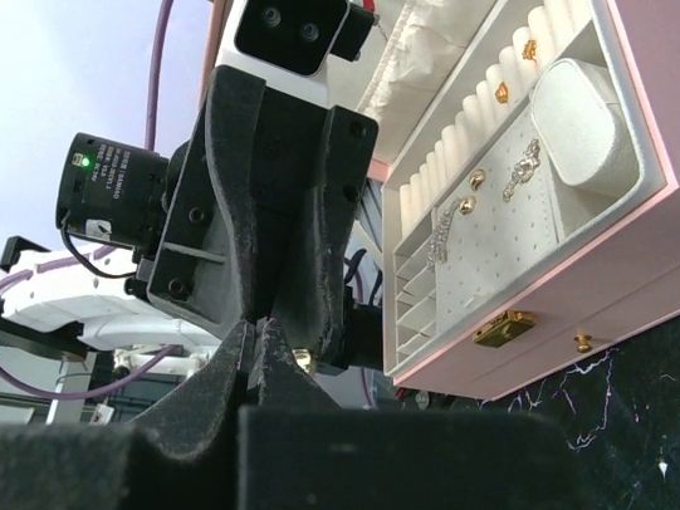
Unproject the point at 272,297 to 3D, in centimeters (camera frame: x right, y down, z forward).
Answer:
(-2.9, 1.7, 22.4)

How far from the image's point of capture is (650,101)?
0.687ft

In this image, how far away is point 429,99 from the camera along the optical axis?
0.401m

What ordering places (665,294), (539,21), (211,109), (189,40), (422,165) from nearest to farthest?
1. (211,109)
2. (665,294)
3. (539,21)
4. (422,165)
5. (189,40)

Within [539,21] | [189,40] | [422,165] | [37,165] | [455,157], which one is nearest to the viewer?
[539,21]

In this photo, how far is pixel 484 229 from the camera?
0.305 meters

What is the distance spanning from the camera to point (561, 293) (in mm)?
252

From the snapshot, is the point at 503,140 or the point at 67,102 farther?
the point at 67,102

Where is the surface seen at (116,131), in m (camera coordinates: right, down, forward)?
(-0.301, -0.166, 0.706)

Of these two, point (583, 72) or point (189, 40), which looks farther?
point (189, 40)

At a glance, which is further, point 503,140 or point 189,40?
point 189,40

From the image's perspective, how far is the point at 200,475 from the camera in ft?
0.150

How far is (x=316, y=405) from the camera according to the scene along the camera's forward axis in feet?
0.285

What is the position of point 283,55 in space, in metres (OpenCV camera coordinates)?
(-0.026, -0.089, 0.243)

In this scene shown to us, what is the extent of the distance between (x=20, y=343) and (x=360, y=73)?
38.8 cm

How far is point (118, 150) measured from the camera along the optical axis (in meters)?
0.283

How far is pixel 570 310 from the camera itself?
267 millimetres

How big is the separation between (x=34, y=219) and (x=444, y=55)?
2.175 feet

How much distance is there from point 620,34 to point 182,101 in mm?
576

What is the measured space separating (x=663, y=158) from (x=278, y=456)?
20.4 centimetres

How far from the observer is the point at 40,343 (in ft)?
1.600

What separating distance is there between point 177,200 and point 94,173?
88 millimetres
